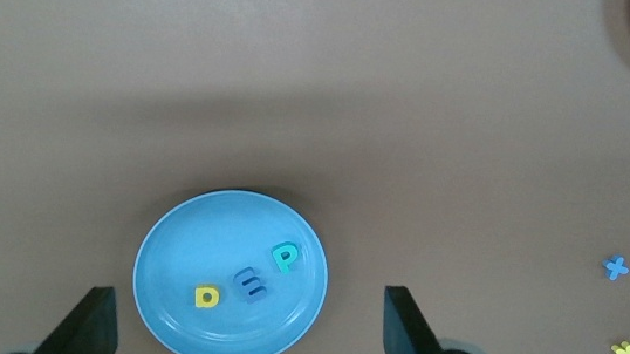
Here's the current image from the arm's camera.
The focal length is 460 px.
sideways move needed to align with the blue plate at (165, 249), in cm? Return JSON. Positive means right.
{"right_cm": -10.8}
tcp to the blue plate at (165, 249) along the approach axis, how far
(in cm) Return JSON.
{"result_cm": 29.6}
